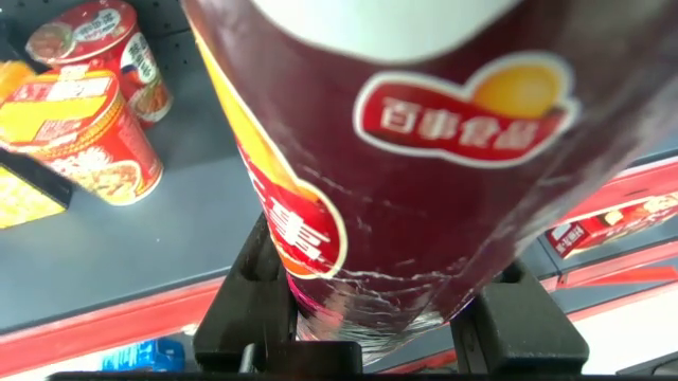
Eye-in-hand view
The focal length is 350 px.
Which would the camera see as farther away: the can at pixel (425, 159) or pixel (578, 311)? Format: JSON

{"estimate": "pixel (578, 311)"}

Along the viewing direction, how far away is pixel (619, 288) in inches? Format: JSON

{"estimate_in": 43.0}

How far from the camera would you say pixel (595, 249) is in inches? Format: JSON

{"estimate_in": 29.2}

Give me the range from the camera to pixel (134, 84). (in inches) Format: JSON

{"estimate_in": 14.3}

